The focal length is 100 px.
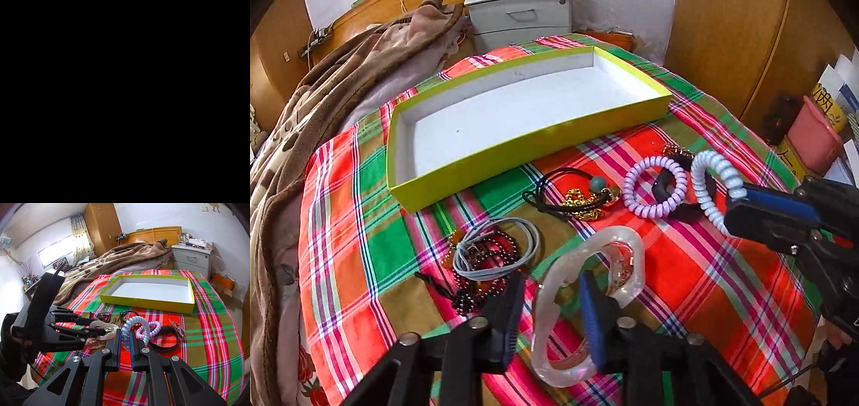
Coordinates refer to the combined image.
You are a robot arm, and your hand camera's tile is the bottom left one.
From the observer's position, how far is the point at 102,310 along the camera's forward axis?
0.965ft

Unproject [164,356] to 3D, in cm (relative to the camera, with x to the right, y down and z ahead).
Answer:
(7.2, 8.6, 14.5)

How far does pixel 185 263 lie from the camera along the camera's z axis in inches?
28.21

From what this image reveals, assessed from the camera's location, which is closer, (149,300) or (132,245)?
(149,300)

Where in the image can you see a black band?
[163, 345]

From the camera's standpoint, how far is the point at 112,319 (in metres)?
0.249

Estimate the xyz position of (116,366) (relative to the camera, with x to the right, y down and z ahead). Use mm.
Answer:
(-6, 45, 64)

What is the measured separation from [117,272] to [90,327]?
54.5 cm

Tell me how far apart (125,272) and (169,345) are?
607 mm

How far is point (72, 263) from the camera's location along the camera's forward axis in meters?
2.080

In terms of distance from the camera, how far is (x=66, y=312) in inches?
7.22

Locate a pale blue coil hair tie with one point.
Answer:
(135, 326)

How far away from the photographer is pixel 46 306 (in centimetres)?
8.6

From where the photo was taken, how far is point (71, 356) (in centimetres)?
18.1

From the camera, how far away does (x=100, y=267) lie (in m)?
0.662

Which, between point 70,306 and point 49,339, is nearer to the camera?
point 49,339

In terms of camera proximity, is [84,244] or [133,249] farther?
[84,244]

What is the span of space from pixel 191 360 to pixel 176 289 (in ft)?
0.771

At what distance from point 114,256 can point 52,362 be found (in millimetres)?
1224
